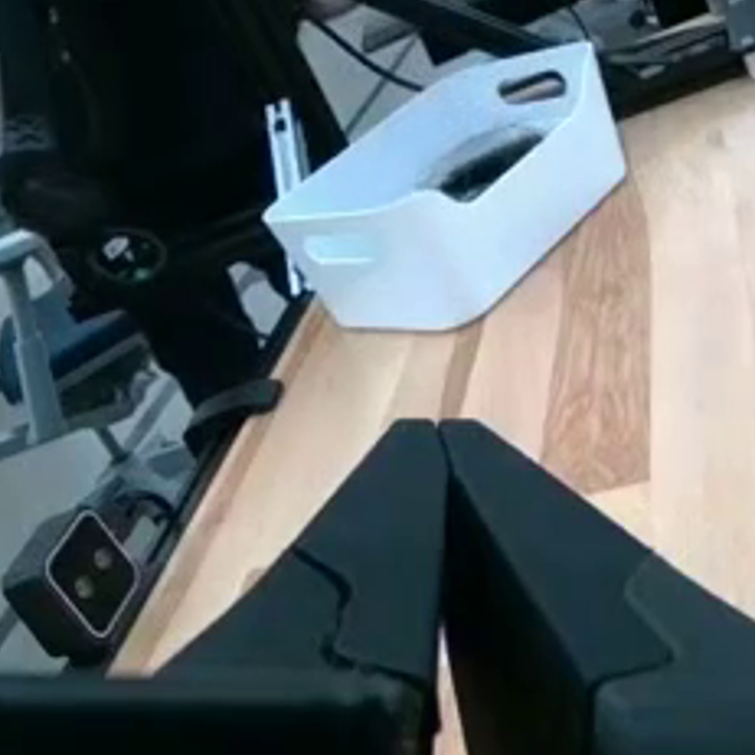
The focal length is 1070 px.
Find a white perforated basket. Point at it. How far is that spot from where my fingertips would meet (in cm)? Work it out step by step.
Where the fingertips would meet: pixel (442, 463), depth ~ 10.9 cm
White perforated basket: pixel (413, 256), depth ~ 56.2 cm
Forward = object depth - fingertip depth = 56.2 - 10.9 = 45.3 cm
Right of the fingertips ~ 2.9 cm
Down from the fingertips ~ -3.1 cm
Total distance = sqrt(forward**2 + right**2 + down**2) = sqrt(45.3**2 + 2.9**2 + (-3.1)**2) = 45.5 cm
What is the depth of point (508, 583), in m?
0.07
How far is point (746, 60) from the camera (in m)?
0.69
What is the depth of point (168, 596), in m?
0.47
